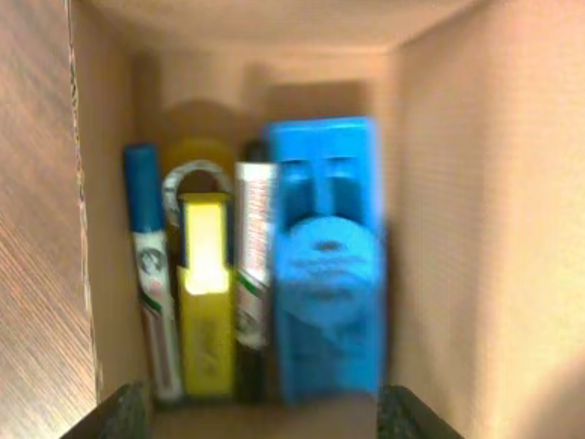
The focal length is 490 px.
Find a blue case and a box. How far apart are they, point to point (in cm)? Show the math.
Blue case: pixel (327, 228), depth ≈ 23.8 cm
Box: pixel (281, 49), depth ≈ 24.6 cm
Difference across the image ≈ 9.3 cm
Depth difference = 24.6 - 23.8 = 0.8 cm
Total distance = √(difference across the image² + depth difference²) = √(9.3² + 0.8²) = 9.3 cm
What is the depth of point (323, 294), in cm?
24.6
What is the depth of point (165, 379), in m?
0.25
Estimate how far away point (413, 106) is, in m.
0.24
